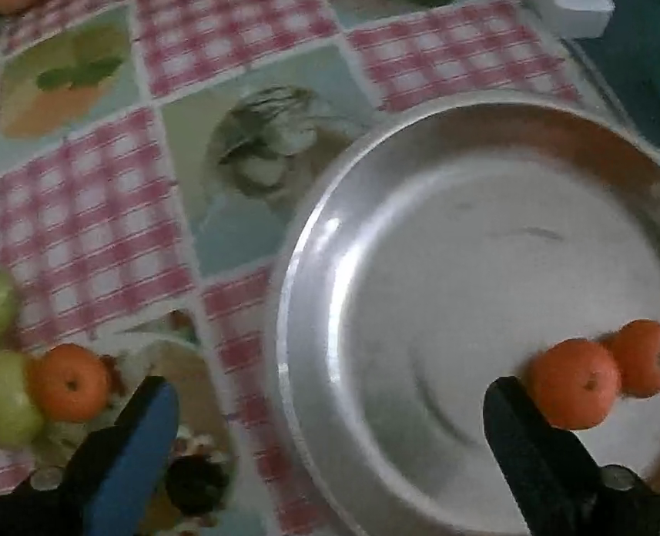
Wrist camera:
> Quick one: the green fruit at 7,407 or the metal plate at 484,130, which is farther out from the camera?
The more distant is the metal plate.
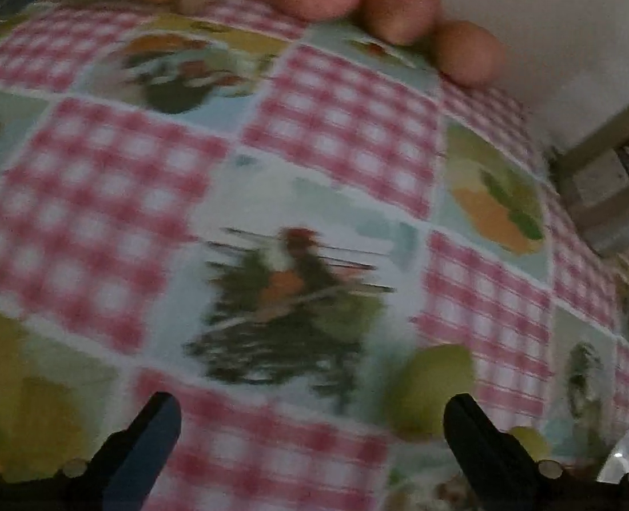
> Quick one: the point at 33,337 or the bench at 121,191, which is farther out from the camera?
The more distant is the bench at 121,191.
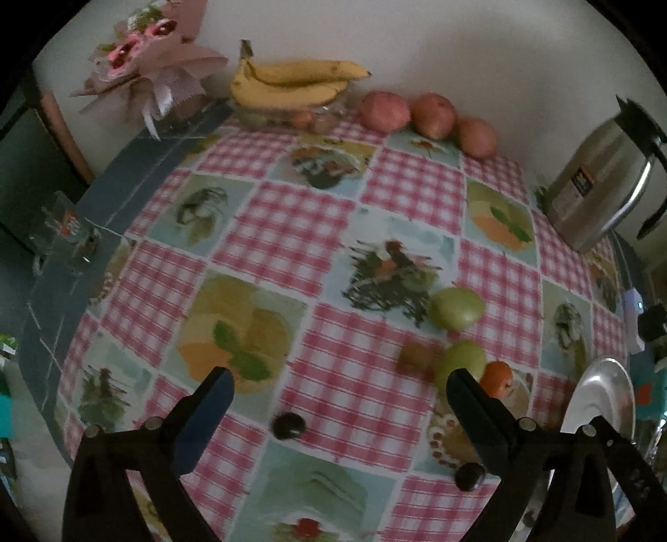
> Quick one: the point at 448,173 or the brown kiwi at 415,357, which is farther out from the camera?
The more distant is the point at 448,173.
